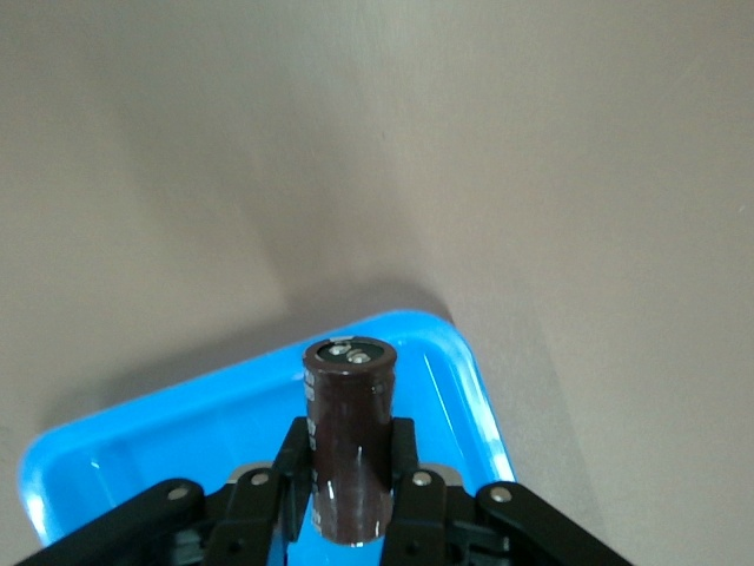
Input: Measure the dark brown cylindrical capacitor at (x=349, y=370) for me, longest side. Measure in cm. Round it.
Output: Estimated 6 cm.
